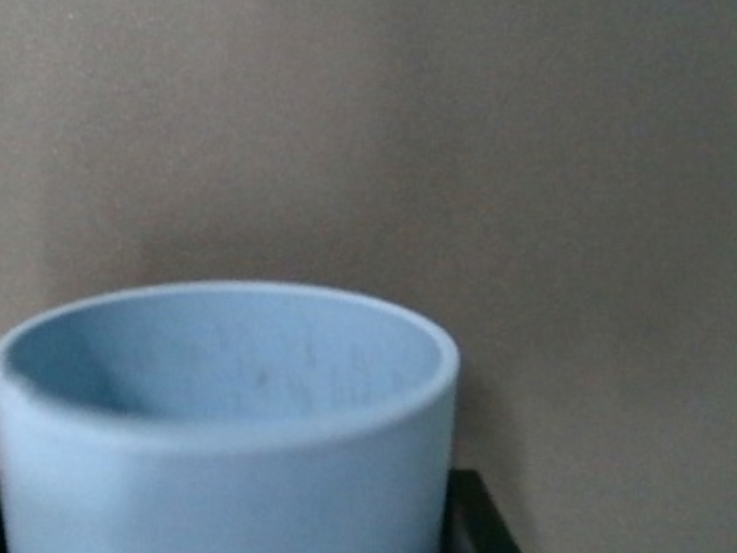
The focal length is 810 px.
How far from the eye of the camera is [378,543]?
0.396ft

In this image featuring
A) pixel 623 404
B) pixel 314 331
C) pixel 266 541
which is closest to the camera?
pixel 266 541

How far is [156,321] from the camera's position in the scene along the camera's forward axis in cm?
16.4

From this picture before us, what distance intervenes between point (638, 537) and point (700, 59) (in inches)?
4.28

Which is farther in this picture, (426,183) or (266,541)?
(426,183)

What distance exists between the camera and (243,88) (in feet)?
0.61

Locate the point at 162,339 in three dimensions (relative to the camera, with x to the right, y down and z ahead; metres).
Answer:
(-0.043, 0.013, 0.165)

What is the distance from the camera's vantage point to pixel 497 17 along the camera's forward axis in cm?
18.8

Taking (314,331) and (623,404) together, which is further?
(623,404)

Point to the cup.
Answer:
[223,522]

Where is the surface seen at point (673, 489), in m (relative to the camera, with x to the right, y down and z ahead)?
(0.067, 0.047, 0.191)

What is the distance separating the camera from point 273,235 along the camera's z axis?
18.4 centimetres

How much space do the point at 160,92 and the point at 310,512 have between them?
0.367ft

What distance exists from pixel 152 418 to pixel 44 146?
0.07 m

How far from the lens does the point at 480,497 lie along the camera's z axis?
14.3 centimetres

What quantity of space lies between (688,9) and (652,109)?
2.5 centimetres

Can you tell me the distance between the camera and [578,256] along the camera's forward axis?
18.9 centimetres

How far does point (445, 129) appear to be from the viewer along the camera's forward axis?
188mm
